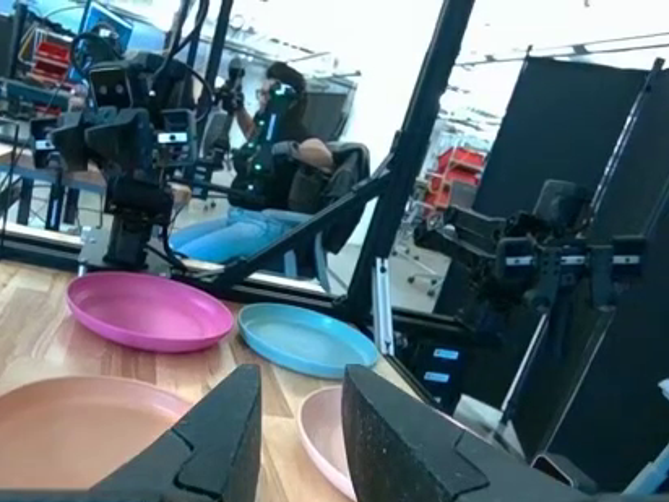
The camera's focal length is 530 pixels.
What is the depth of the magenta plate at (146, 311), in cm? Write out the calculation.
Real size ≈ 19.3 cm
Opposite edges: (67, 294), (230, 331)
Apparent size = sqrt((230 - 67)^2 + (331 - 294)^2) = 167 px
Depth = focal length * real size / apparent size = 530 * 19.3 / 167 = 61.3 cm
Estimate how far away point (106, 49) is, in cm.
66.0
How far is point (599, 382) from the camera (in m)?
1.673
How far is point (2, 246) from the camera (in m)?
0.704
